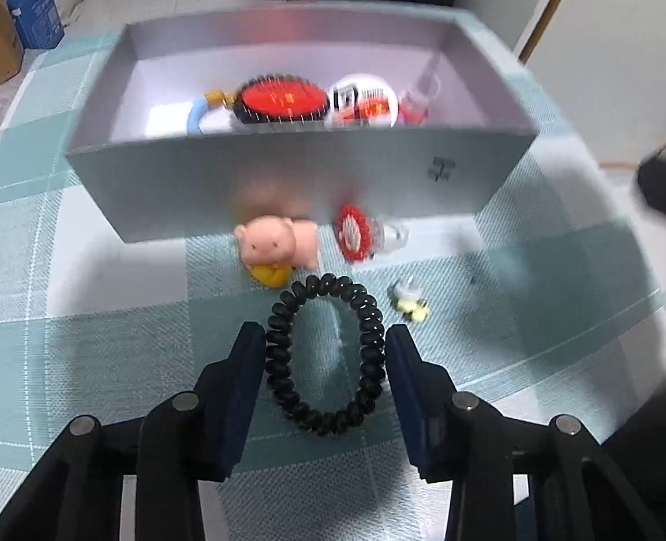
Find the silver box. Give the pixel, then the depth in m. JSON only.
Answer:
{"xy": [301, 178], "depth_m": 0.126}

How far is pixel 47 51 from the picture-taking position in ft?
0.635

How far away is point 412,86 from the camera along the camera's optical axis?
196mm

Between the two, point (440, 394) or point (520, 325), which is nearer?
point (440, 394)

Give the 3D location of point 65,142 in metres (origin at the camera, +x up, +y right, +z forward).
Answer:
(0.075, -0.162, 0.160)

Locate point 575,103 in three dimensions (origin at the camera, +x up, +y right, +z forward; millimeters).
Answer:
(276, 419, 453)

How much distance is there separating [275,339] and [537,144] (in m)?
0.214

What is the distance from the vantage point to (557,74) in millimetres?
384

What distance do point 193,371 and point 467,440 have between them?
0.102 metres

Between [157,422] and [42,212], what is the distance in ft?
0.495

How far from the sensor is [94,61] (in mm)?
193

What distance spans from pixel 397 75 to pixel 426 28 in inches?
1.43

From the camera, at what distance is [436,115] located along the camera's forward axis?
0.190 meters

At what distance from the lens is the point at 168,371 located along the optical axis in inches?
4.90

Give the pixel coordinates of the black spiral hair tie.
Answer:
[326, 354]

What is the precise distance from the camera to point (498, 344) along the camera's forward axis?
147mm

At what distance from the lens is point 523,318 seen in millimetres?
153

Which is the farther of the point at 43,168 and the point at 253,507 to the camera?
the point at 43,168
